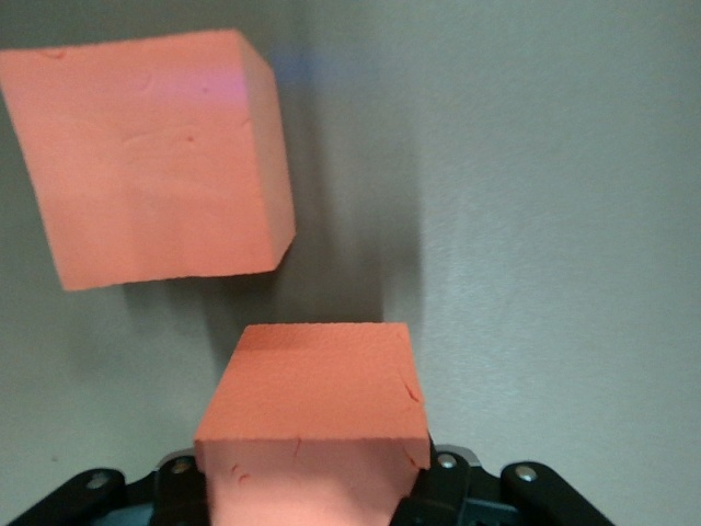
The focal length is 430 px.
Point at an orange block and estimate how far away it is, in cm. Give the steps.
Position in the image: (151, 143)
Endpoints: (136, 40), (158, 278)
Size in the image = √((158 - 136)² + (278 - 40)²) = 239 px
Physical size ≈ 6.0 cm
Depth = focal length · physical size / size in the image = 430 · 6.0 / 239 = 10.8 cm
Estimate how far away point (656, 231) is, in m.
0.169
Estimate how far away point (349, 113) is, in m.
0.162
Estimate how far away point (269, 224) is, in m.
0.116
